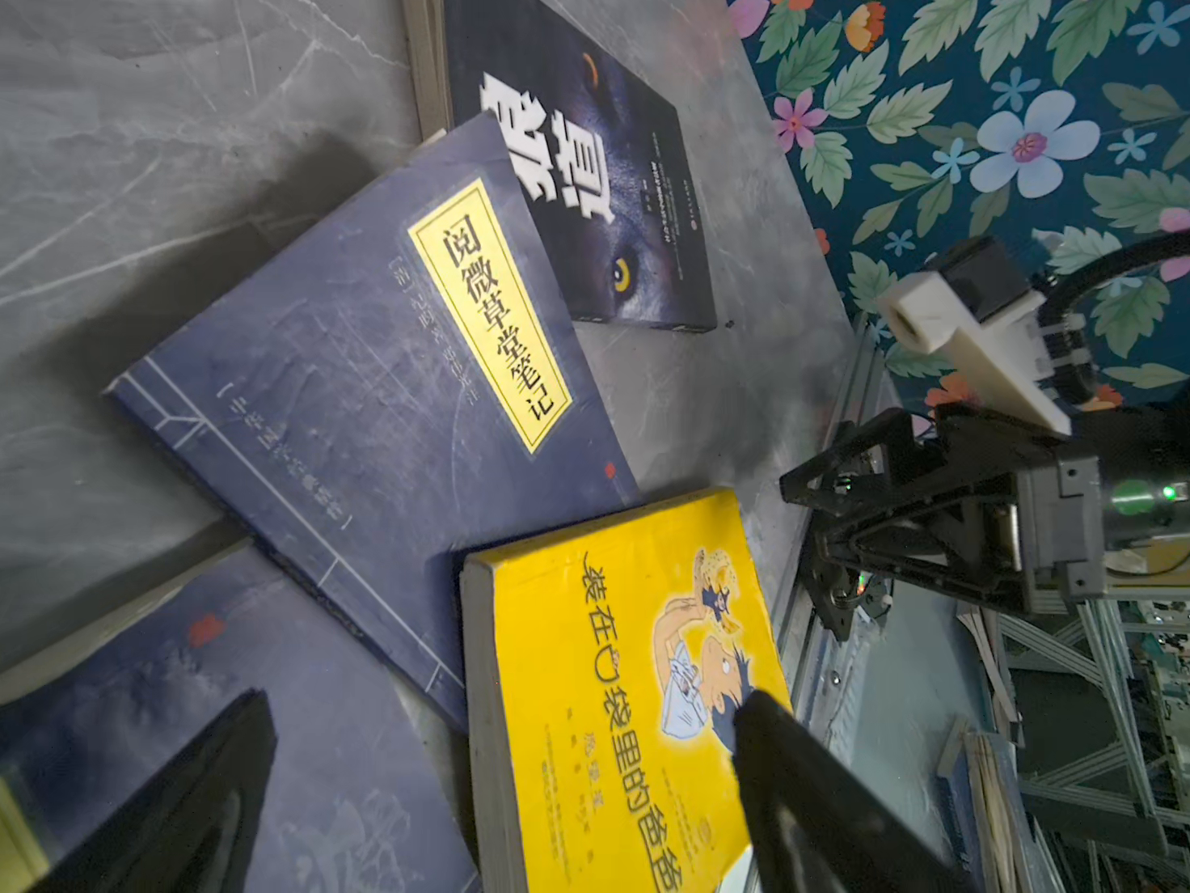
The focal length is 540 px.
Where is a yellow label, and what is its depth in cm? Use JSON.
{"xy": [462, 243], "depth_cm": 18.8}
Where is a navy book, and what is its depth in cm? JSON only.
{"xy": [375, 399], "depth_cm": 16.5}
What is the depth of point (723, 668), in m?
0.270
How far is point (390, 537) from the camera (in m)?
0.165
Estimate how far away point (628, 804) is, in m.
0.198
